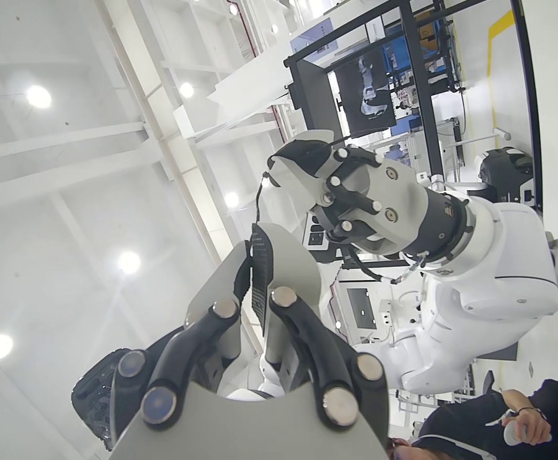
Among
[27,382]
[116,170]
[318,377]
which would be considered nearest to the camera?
[318,377]

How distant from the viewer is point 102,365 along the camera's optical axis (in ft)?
1.491

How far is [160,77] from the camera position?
2.687m

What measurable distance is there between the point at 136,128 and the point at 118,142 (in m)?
0.280

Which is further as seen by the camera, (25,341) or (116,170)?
(116,170)

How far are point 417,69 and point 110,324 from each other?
3.191 m

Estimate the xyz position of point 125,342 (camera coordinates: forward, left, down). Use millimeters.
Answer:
(2555, 1682, 1252)

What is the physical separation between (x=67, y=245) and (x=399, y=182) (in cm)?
306.5

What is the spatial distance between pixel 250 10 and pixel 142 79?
2261 mm

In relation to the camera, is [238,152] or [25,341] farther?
[238,152]

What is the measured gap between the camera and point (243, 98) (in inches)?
116.98

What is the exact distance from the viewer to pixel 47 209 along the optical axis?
217.7cm

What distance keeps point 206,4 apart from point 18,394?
521.5cm

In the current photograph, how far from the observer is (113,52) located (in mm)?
2695

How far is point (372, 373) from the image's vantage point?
0.069 m

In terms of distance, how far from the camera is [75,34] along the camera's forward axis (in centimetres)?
236.1

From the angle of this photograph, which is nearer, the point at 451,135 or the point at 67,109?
the point at 67,109

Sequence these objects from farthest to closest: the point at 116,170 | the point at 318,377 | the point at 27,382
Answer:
the point at 116,170 → the point at 27,382 → the point at 318,377

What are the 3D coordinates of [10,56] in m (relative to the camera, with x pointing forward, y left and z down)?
(1.922, 2.603, -1.686)

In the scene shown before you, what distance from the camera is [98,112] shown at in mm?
2577

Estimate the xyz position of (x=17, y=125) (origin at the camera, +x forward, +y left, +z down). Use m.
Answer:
(2.030, 2.541, -1.009)

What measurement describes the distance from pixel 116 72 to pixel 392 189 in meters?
3.807

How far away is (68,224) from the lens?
2281mm
